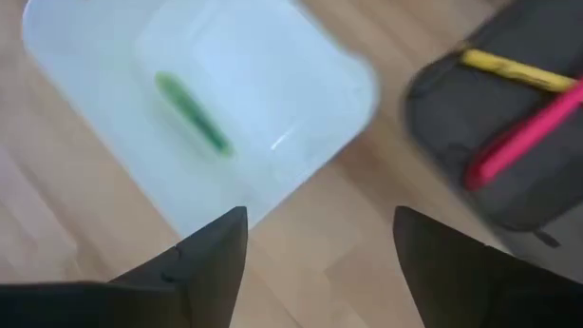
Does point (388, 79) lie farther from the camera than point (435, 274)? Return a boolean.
True

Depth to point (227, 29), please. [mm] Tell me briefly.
Depth: 243 mm.

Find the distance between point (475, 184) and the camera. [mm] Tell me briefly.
Maybe 207 mm.

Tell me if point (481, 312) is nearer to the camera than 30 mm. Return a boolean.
False

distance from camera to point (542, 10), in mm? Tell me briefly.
I'd say 189 mm.

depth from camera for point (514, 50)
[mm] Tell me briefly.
The depth is 195 mm.

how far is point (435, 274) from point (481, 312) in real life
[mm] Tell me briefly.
It's about 17 mm.

